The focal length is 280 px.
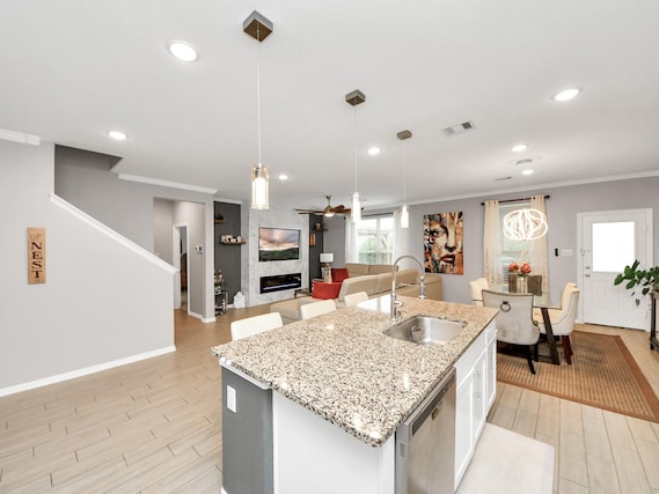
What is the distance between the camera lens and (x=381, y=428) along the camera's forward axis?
0.85 m

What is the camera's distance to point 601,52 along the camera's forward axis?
165cm

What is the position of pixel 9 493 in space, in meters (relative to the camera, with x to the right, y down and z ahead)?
(-1.87, 1.44, 1.57)

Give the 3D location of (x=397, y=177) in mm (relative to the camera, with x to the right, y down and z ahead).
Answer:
(1091, -1117, 4524)

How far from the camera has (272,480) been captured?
133 cm

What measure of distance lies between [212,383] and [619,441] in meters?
3.41

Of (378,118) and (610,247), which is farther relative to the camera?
(610,247)

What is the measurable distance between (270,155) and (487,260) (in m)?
4.86

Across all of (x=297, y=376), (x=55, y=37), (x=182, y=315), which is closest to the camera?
(x=297, y=376)

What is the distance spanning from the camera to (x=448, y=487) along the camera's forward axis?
1.39 metres

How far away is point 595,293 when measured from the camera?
16.2 ft

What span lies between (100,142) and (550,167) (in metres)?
5.77

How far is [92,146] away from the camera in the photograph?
303 centimetres

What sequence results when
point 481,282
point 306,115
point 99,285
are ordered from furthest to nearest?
point 481,282 > point 99,285 > point 306,115

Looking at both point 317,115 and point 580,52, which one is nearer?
point 580,52

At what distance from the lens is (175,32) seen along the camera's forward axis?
1.42m

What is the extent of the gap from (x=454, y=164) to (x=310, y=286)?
5388 mm

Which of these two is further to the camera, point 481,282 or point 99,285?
point 481,282

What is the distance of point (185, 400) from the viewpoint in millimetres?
2546

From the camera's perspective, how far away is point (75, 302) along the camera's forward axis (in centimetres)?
299

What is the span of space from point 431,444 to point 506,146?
3232 millimetres

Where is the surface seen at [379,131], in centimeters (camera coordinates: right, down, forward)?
(47, -112, 270)

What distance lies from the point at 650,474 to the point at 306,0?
10.9 ft
